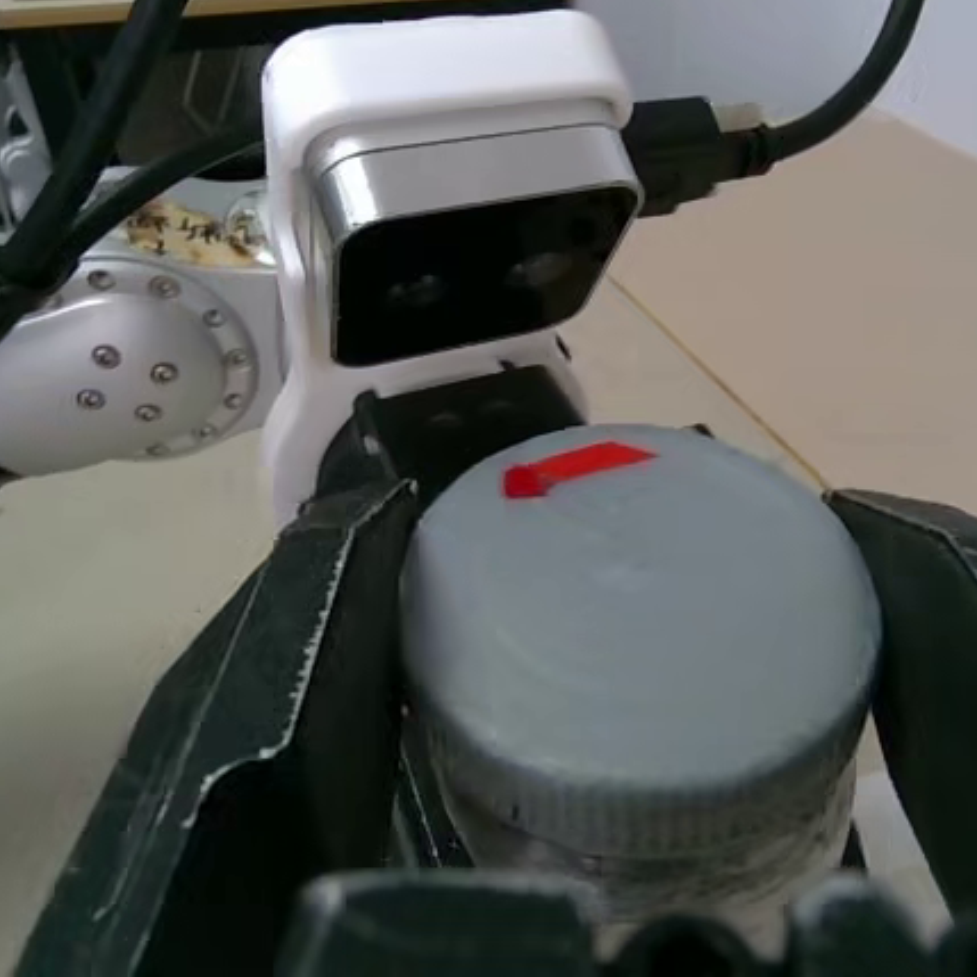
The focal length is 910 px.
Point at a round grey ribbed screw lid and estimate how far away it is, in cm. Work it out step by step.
Position in the image: (634, 625)
Edges: (404, 641), (877, 641)
Size in the image = 877 - 404 = 473 px
True size: about 4.3 cm
Distance from the camera = focal length * true size / size in the image = 910 * 4.3 / 473 = 8.3 cm
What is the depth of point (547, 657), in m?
0.079
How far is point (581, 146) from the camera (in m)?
0.117
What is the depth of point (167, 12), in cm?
11.4
